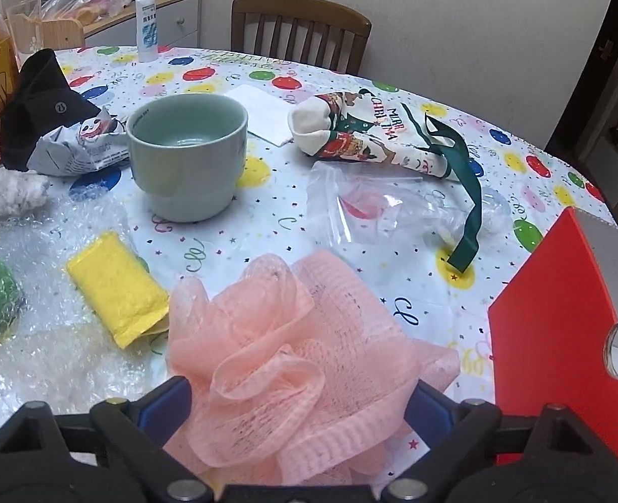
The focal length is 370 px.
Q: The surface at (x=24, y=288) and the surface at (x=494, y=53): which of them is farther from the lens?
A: The surface at (x=494, y=53) is farther.
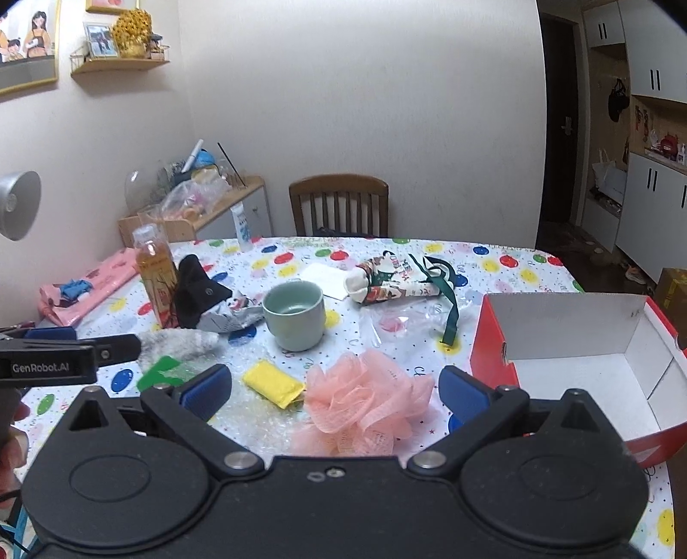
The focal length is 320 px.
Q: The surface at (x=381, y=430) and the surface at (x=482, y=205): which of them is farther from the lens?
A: The surface at (x=482, y=205) is farther.
